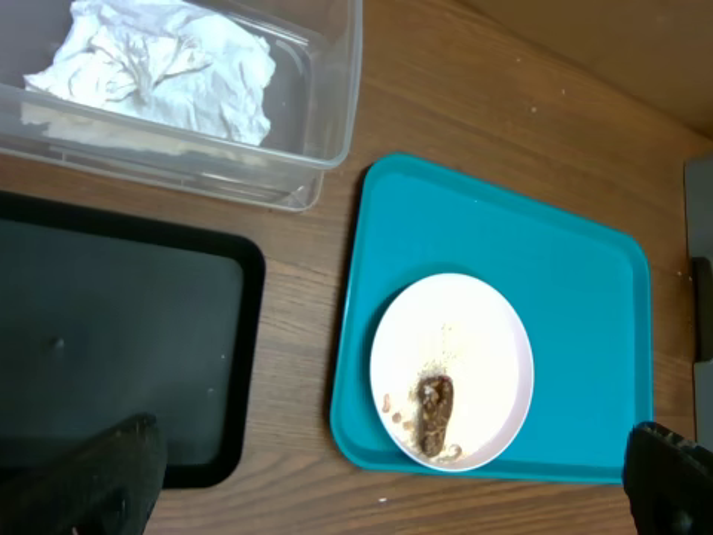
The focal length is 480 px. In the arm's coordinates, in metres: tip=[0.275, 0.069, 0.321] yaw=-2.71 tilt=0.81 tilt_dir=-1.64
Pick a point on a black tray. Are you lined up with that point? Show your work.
Black tray: at (89, 305)
Where the gripper would land if lowered vertically: (209, 394)
Offset right in the image ~ -0.090 m
Offset up in the image ~ 0.063 m
Image right, in the arm's axes = (cos(yaw), sin(yaw)) = (cos(-2.71), sin(-2.71)) = (-0.908, -0.418)
Image up, in the arm's axes = (-sin(yaw), cos(yaw)) = (0.418, -0.908)
Move = offset right * image right + offset up * image up = -0.090 * (-0.908, -0.418) + 0.063 * (0.418, -0.908) = (0.108, -0.020) m
Target = tip + move = (0.275, 0.069) + (0.108, -0.020) = (0.383, 0.049) m
Length of the move = sqrt(0.108**2 + (-0.020)**2) = 0.110 m
Lined up (within 0.02 m)? 0.110 >= 0.02, so no
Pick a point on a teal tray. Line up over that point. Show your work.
Teal tray: at (446, 223)
Where the gripper would land if lowered vertically: (209, 394)
Offset right in the image ~ 0.221 m
Offset up in the image ~ 0.177 m
Image right, in the arm's axes = (cos(yaw), sin(yaw)) = (cos(-2.71), sin(-2.71)) = (-0.908, -0.418)
Image up, in the arm's axes = (-sin(yaw), cos(yaw)) = (0.418, -0.908)
Move = offset right * image right + offset up * image up = 0.221 * (-0.908, -0.418) + 0.177 * (0.418, -0.908) = (-0.127, -0.253) m
Target = tip + move = (0.275, 0.069) + (-0.127, -0.253) = (0.148, -0.184) m
Length of the move = sqrt((-0.127)**2 + (-0.253)**2) = 0.283 m
Already lined up (within 0.02 m)? 0.283 >= 0.02, so no
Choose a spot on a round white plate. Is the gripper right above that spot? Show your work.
Round white plate: at (449, 333)
Where the gripper would land if lowered vertically: (209, 394)
Offset right in the image ~ 0.219 m
Offset up in the image ~ 0.060 m
Image right, in the arm's axes = (cos(yaw), sin(yaw)) = (cos(-2.71), sin(-2.71)) = (-0.908, -0.418)
Image up, in the arm's axes = (-sin(yaw), cos(yaw)) = (0.418, -0.908)
Move = offset right * image right + offset up * image up = 0.219 * (-0.908, -0.418) + 0.060 * (0.418, -0.908) = (-0.174, -0.146) m
Target = tip + move = (0.275, 0.069) + (-0.174, -0.146) = (0.101, -0.077) m
Length of the move = sqrt((-0.174)**2 + (-0.146)**2) = 0.227 m
Lined up (within 0.02 m)? 0.227 >= 0.02, so no
